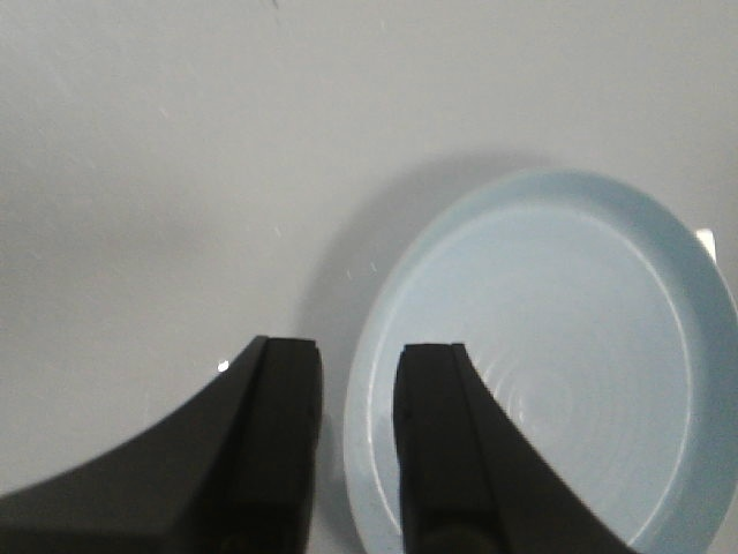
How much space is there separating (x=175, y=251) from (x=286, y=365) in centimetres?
10.2

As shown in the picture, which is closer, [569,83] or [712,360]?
[569,83]

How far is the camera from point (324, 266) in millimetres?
208

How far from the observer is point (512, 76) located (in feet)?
0.758

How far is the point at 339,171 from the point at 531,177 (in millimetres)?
82

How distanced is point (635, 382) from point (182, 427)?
23.7cm

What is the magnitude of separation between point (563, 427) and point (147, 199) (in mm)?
193

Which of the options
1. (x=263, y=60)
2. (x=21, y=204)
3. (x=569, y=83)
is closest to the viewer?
(x=21, y=204)

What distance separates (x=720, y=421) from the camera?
26.9cm

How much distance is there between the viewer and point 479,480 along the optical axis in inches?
2.94

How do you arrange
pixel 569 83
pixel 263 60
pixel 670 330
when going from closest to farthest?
pixel 263 60 → pixel 569 83 → pixel 670 330

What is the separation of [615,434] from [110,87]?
0.813 ft

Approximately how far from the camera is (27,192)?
174mm

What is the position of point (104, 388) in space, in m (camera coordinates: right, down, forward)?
(-0.086, 0.044, 0.185)

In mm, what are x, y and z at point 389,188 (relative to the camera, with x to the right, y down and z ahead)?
(7, -24, 215)

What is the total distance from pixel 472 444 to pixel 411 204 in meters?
0.144

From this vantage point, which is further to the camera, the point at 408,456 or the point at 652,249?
the point at 652,249

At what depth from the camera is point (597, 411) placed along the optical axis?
25.4 centimetres

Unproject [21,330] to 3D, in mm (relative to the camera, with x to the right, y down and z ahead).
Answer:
(-108, 24, 176)

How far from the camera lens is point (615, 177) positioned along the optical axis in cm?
25.1

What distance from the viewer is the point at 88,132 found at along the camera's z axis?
0.179 metres

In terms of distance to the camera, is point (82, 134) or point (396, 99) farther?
point (396, 99)

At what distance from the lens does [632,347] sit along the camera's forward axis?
26.0 centimetres
